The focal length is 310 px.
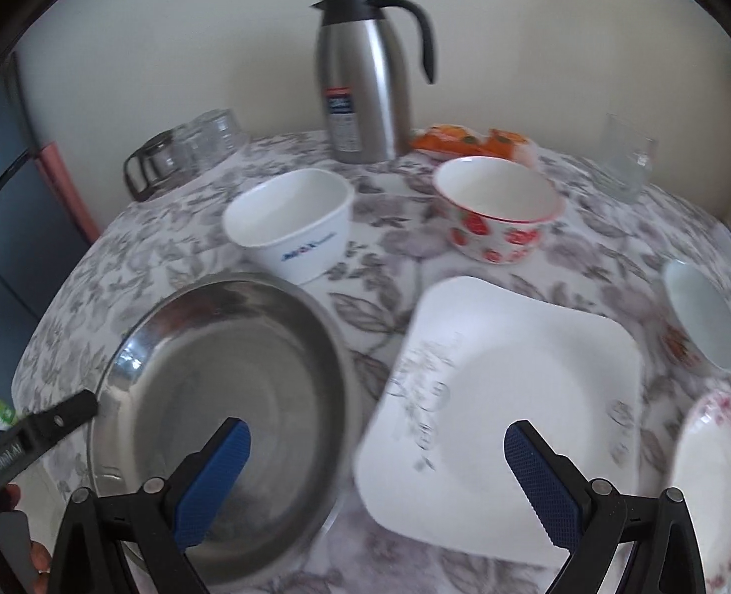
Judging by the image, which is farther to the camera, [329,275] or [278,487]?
[329,275]

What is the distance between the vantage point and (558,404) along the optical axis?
16.1cm

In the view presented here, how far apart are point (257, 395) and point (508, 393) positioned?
0.564 feet

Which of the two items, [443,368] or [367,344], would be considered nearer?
[443,368]

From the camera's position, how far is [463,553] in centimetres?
11.8

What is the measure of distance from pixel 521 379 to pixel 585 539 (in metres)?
0.151

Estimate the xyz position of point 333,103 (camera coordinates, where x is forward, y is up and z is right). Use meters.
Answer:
(0.347, 0.257, -0.043)

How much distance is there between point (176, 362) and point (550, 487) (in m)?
0.275

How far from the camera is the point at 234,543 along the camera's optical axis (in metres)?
0.132

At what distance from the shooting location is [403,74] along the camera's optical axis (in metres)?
0.331

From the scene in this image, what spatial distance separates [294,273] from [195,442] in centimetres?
15.5

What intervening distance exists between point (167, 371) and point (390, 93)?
40.4cm

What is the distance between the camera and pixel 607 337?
0.164m

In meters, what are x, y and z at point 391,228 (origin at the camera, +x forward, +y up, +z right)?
(0.298, 0.068, 0.026)

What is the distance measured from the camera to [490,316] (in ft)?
0.651

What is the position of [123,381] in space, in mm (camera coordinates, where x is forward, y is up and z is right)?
(202, -67, -216)

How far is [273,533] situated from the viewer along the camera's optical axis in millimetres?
137

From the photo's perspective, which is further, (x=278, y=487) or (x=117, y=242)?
(x=117, y=242)

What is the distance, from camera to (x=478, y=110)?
0.445m

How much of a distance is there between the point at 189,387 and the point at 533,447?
0.238 m

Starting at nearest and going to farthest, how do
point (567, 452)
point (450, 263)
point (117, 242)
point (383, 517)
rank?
1. point (383, 517)
2. point (567, 452)
3. point (450, 263)
4. point (117, 242)

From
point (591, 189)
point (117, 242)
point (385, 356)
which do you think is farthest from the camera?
point (117, 242)

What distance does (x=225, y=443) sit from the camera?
3.24 inches
